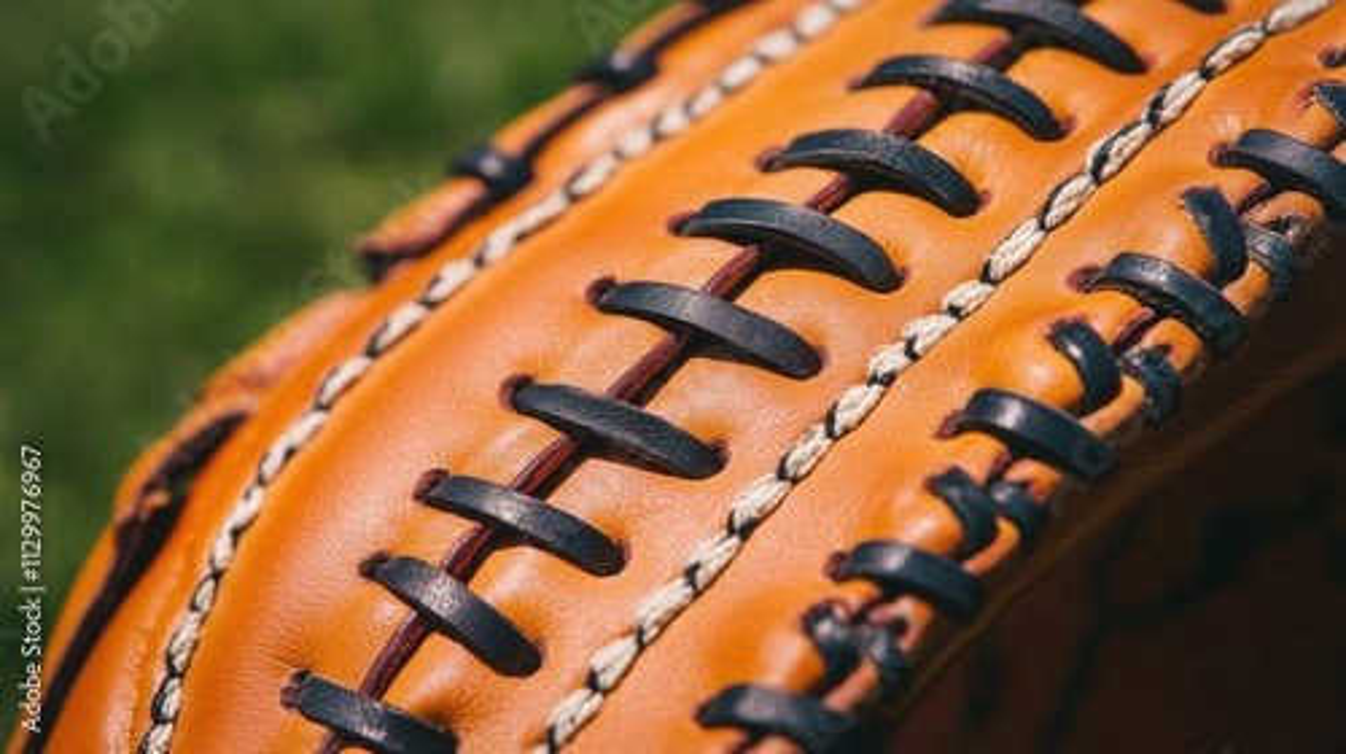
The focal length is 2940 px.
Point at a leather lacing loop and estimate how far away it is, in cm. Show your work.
Position in the image: (717, 324)
Endpoints: (612, 289), (822, 362)
Size in the image = sqrt((822 - 612)^2 + (362 - 289)^2) = 222 px
True size ≈ 2.1 cm
Distance = focal length * true size / size in the image = 2940 * 2.1 / 222 = 27.8 cm
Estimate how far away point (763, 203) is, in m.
0.287
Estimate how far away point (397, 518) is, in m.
0.279
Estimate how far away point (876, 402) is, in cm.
27.2
